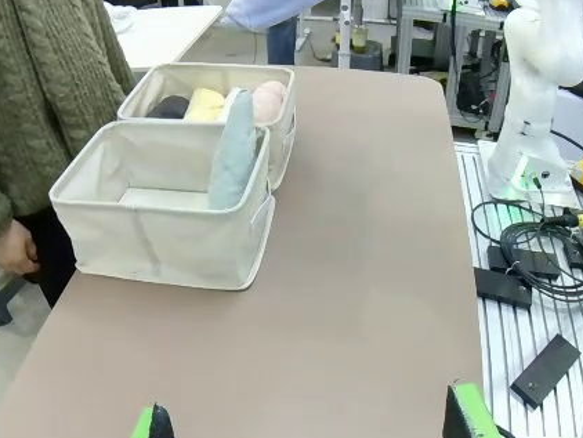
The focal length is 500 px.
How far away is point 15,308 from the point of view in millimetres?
1779

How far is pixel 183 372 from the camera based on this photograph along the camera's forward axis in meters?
0.587

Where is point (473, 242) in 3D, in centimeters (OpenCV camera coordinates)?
(37.0, 4.2, 97.4)

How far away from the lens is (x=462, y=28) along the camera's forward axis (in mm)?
2336

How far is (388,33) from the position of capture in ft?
9.706

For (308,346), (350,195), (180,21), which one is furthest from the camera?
(180,21)

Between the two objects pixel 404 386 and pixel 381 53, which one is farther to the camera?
pixel 381 53

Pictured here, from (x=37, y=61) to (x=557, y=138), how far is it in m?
2.391

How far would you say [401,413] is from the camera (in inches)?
21.45

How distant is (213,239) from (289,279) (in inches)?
5.33

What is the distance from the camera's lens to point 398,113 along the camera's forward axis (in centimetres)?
106.7

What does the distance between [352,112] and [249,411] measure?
713mm

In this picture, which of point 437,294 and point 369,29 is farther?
point 369,29

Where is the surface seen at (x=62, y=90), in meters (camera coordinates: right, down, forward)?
(-0.376, -0.221, 0.758)

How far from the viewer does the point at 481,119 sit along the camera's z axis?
2.631 m

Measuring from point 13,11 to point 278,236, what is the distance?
553mm

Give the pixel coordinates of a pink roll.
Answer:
[268, 100]

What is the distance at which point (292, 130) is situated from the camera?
0.927 metres
